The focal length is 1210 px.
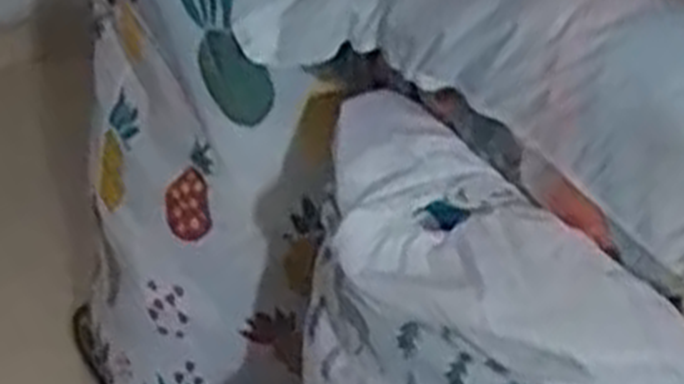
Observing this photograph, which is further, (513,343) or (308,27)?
(308,27)

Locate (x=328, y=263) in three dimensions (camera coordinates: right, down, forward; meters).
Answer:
(-0.011, 0.057, 0.961)

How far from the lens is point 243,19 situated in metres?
1.107

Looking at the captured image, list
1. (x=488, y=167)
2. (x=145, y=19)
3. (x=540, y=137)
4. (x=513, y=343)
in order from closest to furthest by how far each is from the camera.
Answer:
(x=513, y=343) < (x=540, y=137) < (x=488, y=167) < (x=145, y=19)

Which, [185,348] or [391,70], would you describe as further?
[185,348]

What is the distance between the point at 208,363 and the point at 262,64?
1.358 feet

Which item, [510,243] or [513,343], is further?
[510,243]

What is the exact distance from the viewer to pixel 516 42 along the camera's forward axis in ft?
2.774

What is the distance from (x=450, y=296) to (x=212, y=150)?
0.469 meters

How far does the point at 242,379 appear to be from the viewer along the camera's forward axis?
1.371 m

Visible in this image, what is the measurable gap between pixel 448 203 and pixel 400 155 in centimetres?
5.2

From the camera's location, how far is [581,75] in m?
0.793

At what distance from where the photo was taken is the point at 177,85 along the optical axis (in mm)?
1296

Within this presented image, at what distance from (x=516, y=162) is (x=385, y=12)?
193 mm

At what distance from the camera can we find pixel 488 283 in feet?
2.559

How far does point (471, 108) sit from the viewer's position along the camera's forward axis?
88.9 centimetres

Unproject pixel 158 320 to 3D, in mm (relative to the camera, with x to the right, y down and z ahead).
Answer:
(-205, 144, 1358)

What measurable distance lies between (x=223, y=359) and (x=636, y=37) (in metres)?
0.727

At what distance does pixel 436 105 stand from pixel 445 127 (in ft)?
0.072

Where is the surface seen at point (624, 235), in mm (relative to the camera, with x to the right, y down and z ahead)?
(183, 28, 775)

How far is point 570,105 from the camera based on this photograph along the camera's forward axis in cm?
80.0

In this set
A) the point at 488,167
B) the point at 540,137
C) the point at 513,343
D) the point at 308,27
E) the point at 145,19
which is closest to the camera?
the point at 513,343

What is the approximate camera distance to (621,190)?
2.520 ft
